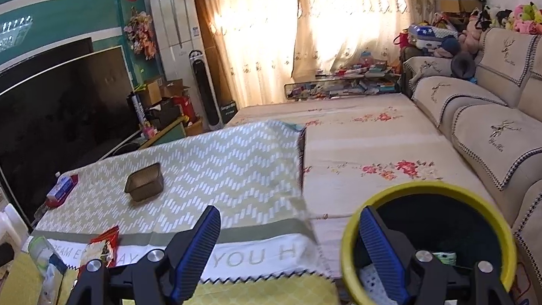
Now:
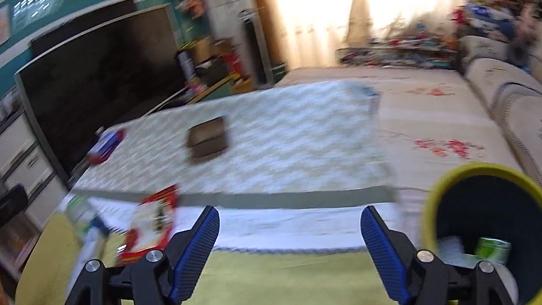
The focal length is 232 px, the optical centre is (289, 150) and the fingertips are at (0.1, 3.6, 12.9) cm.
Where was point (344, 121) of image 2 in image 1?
[262, 161]
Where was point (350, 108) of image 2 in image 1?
[270, 147]
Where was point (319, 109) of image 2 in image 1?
[242, 150]
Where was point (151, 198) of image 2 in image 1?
[98, 238]
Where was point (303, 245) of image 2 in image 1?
[217, 276]
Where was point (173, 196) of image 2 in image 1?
[116, 236]
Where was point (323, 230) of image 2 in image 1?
[234, 262]
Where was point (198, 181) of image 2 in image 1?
[136, 223]
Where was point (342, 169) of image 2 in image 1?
[255, 206]
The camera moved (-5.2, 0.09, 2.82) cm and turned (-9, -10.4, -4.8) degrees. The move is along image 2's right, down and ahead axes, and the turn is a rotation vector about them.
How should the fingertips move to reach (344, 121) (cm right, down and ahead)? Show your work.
In image 1: (262, 161)
Lens distortion: small
Without the rotation = (262, 161) rotated by (9, 10.4, 4.8) degrees = (305, 124)
Shift in x = 305 - 344 = -39 px
Pixels from centre = 305 - 289 = 16 px
Depth = (focal length · move right - pixels from centre · move ahead) / shift = (232 · (-5.2) - 16 · 2.82) / (-39) = (-1206.4 - 45.12) / (-39) = -1251.52 / (-39) = 32.1 cm
Right of the camera ≈ 7.8 cm
Down from the camera ≈ -4.1 cm
From the fingertips = (right, down, depth) - fingertips = (7.8, -4.1, 32.1) - (0.1, 3.6, 12.9) = (7.7, -7.7, 19.2) cm
Is that point where the fingertips would close? no
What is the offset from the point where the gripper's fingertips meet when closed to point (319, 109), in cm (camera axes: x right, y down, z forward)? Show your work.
In image 1: (242, 150)
Lens distortion: small
Without the rotation = (242, 150) rotated by (9, 10.4, 4.8) degrees = (286, 111)
Shift in x = 286 - 319 = -33 px
Pixels from centre = 286 - 289 = -3 px
Depth = (focal length · move right - pixels from centre · move ahead) / shift = (232 · (-5.2) - (-3) · 2.82) / (-33) = (-1206.4 - (-8.46)) / (-33) = -1197.94 / (-33) = 36.3 cm
Right of the camera ≈ 4.7 cm
Down from the camera ≈ -6.6 cm
From the fingertips = (right, down, depth) - fingertips = (4.7, -6.6, 36.3) - (0.1, 3.6, 12.9) = (4.6, -10.2, 23.4) cm
Is that point where the fingertips would close? no
